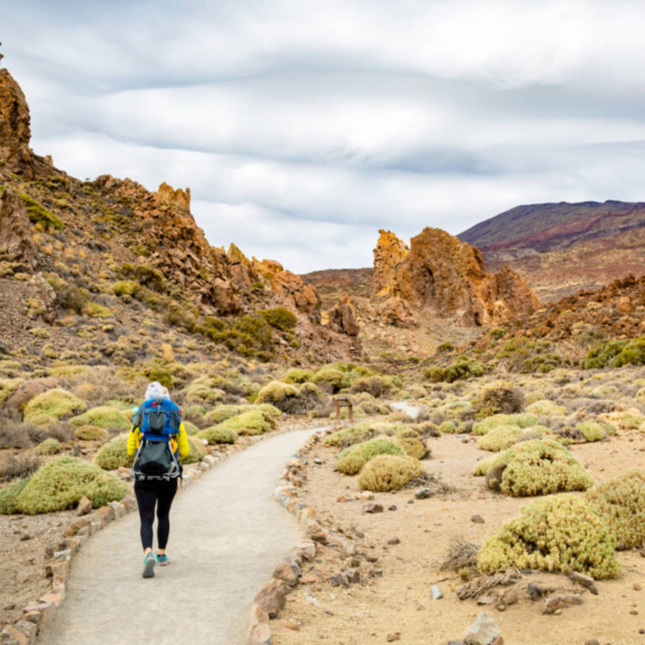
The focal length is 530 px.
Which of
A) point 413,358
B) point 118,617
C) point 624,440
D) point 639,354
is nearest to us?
point 118,617

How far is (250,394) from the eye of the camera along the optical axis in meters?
26.9

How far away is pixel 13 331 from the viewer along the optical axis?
25094 millimetres

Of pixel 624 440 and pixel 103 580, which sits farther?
pixel 624 440

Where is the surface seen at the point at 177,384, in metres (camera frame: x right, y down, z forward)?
(-7.18, 3.06, 26.28)

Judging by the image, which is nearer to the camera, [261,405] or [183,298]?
[261,405]

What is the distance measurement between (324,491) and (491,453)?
5.40 meters

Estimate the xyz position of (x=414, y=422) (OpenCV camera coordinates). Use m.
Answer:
(3.47, 3.75, 20.02)

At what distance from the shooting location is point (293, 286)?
5809cm

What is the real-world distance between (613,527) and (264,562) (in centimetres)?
405

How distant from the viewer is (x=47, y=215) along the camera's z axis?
118 feet

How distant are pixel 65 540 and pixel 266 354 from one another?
32868mm

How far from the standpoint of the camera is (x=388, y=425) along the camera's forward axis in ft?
54.6

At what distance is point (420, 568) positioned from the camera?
6168 millimetres

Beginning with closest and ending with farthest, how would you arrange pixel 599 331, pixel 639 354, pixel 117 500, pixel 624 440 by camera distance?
pixel 117 500, pixel 624 440, pixel 639 354, pixel 599 331

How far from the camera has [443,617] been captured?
4559mm

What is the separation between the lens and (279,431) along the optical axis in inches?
757

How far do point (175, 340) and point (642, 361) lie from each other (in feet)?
86.4

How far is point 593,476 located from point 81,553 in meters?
8.52

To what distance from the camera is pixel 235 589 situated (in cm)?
532

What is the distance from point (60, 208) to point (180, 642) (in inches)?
1644

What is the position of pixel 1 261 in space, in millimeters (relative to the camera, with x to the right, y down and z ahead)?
(-17199, -3260, 28406)

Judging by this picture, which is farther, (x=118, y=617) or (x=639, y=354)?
(x=639, y=354)
